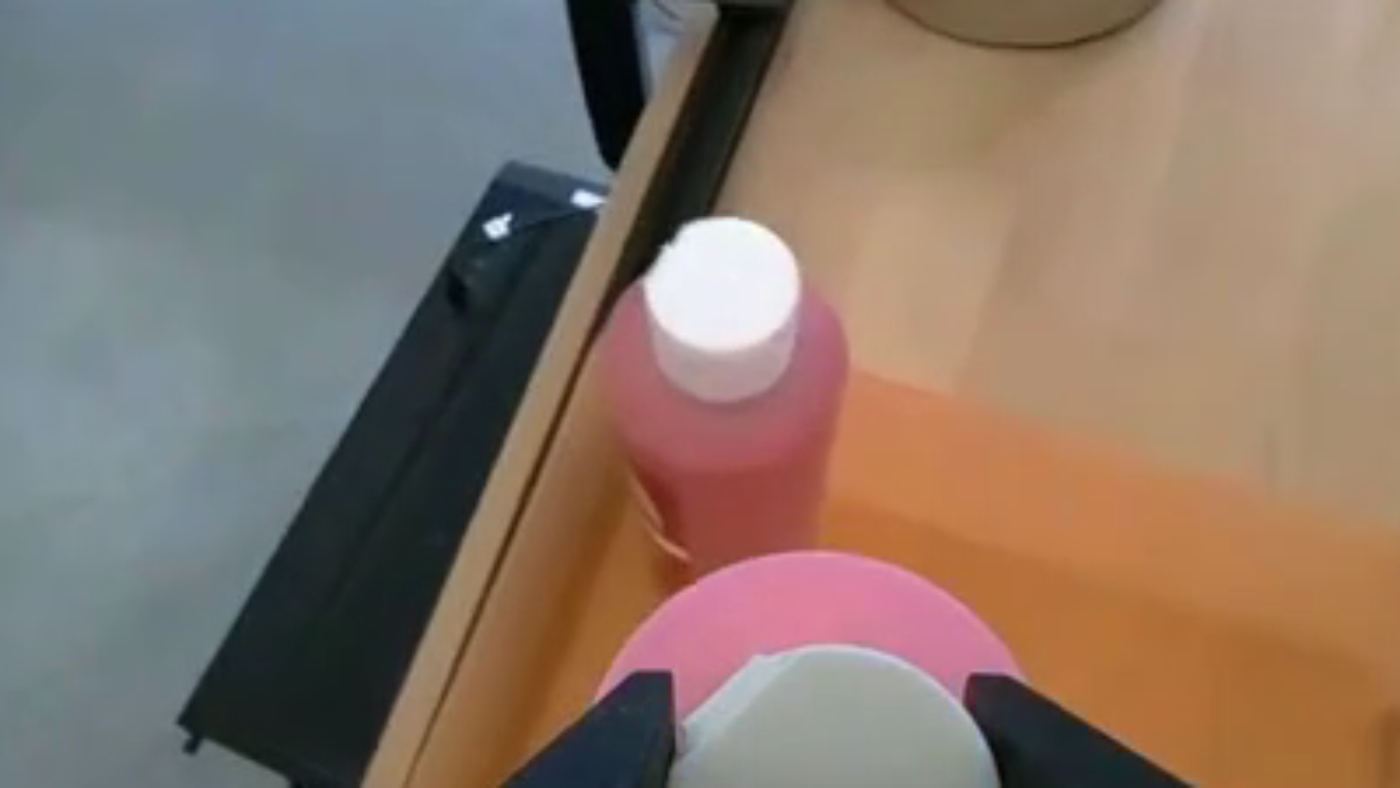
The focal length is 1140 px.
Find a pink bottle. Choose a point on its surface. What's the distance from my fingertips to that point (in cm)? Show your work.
Where the fingertips would meet: pixel (812, 724), depth ~ 11.0 cm
Pink bottle: pixel (722, 355), depth ~ 20.0 cm
Ahead = object depth - fingertip depth = 20.0 - 11.0 = 9.0 cm
Right of the fingertips ~ -0.7 cm
Down from the fingertips ~ -4.9 cm
Total distance = sqrt(ahead**2 + right**2 + down**2) = sqrt(9.0**2 + (-0.7)**2 + (-4.9)**2) = 10.3 cm
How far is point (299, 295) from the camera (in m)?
1.390
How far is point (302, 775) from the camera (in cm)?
69.6
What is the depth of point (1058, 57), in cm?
41.0
